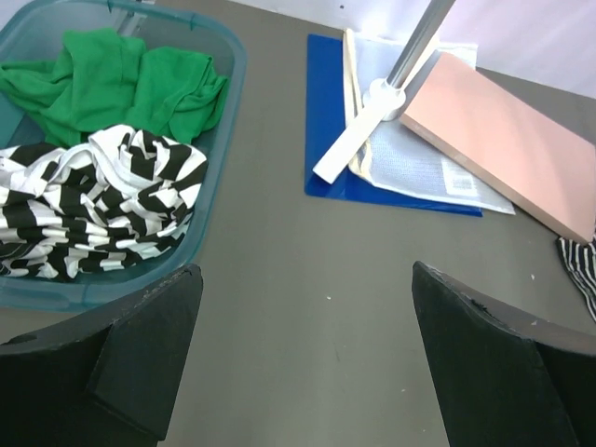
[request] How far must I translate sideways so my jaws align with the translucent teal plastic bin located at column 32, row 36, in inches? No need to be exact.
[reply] 12 in left
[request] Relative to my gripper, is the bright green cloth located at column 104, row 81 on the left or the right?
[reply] left
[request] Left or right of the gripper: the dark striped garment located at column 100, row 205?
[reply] left
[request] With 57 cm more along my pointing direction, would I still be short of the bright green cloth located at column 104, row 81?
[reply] no
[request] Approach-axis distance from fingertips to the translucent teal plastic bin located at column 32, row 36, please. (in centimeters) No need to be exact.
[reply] 32 cm
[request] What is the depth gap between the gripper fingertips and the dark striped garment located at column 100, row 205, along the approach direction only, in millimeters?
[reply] 152 mm
